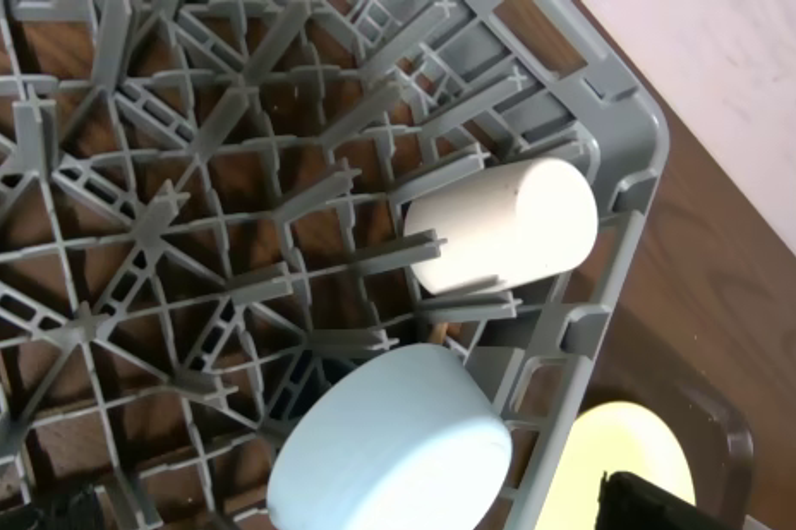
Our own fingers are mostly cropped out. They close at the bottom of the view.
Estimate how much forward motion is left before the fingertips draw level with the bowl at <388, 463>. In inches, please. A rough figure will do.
4
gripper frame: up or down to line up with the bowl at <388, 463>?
down
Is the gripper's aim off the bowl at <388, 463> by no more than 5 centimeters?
nope
